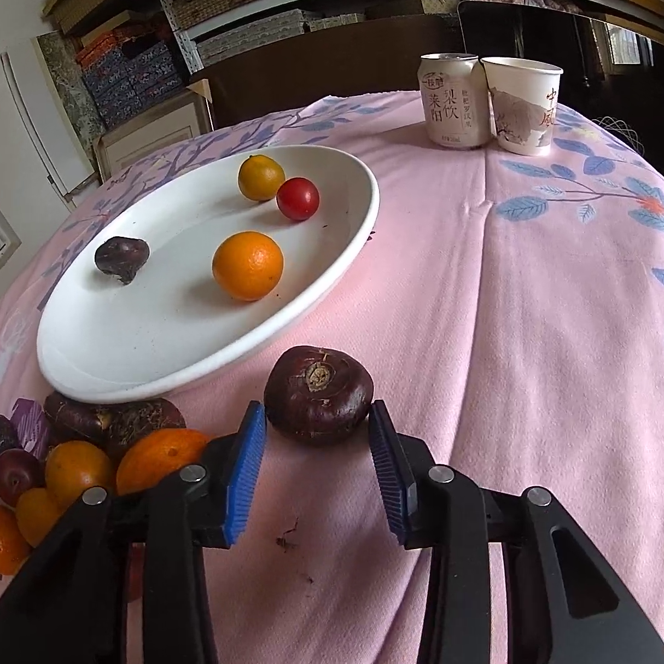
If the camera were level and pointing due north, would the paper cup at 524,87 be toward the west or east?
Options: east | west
east

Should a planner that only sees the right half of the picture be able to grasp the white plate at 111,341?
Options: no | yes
no

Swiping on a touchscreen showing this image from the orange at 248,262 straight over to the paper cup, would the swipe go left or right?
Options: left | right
right

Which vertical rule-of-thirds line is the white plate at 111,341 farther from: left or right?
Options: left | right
right

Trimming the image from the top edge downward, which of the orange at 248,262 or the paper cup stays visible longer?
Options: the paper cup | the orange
the orange

